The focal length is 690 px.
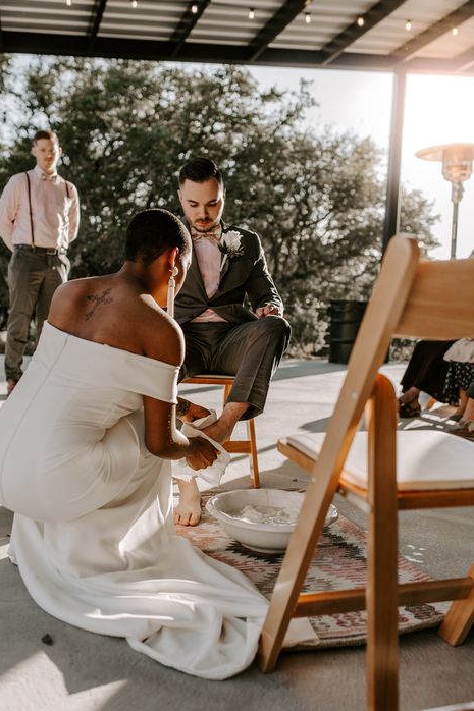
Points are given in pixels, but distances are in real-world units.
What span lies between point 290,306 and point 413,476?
1002 cm

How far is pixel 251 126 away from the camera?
11.4 meters

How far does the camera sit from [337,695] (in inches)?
55.0

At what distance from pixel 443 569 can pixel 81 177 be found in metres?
9.97

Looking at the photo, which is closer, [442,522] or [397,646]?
[397,646]

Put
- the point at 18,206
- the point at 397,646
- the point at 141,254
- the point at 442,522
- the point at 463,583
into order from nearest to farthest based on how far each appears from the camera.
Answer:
the point at 397,646
the point at 463,583
the point at 141,254
the point at 442,522
the point at 18,206

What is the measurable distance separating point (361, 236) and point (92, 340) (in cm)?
1071

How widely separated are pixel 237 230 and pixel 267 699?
2012 millimetres

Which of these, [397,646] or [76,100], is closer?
[397,646]

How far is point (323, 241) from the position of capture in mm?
11891

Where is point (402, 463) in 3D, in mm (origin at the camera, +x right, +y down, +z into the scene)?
(332, 218, 1386)

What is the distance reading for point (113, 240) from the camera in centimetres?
1062

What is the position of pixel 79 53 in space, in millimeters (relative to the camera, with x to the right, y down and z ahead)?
(-1413, -2702, 6178)

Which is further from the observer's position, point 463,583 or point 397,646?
point 463,583

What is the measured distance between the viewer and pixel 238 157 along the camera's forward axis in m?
11.3

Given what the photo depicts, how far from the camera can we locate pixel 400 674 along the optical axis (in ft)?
4.85

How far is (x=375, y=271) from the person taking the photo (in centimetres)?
1212

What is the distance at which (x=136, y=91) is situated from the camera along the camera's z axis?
11087 mm

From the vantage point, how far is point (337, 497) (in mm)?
2907

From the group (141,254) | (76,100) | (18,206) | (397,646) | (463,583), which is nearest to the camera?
(397,646)

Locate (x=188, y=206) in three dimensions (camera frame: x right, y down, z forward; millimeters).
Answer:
(-200, -609, 2818)

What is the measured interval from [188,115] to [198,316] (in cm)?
914

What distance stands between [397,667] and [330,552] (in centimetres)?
94
